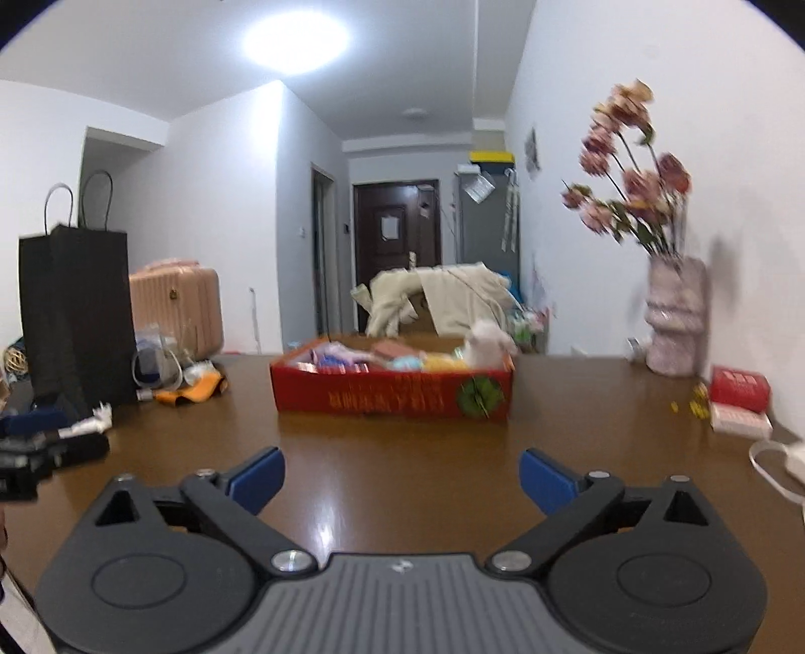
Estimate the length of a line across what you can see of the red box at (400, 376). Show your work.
Physical size ≈ 32.4 cm
Edges: (269, 371), (513, 381)
Apparent size = √((513 − 269)² + (381 − 371)²) = 244 px
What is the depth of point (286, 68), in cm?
224.2
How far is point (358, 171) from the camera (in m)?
4.625
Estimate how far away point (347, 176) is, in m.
4.590
